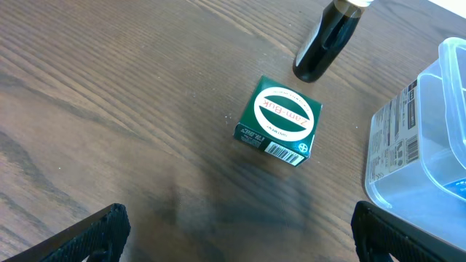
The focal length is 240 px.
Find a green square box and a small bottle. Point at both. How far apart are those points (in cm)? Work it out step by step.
Green square box: pixel (275, 127), depth ≈ 19.8 cm
Small bottle: pixel (330, 33), depth ≈ 21.6 cm
Offset in the image plane ≈ 10.2 cm
Depth offset = 21.6 − 19.8 = 1.8 cm
Straight-line distance = √(offset in the image plane² + depth offset²) = √(10.2² + 1.8²) = 10.4 cm
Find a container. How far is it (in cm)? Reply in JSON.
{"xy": [415, 179], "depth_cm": 16.1}
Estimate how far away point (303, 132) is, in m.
0.20
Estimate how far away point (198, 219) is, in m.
0.17
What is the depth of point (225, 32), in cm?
27.8
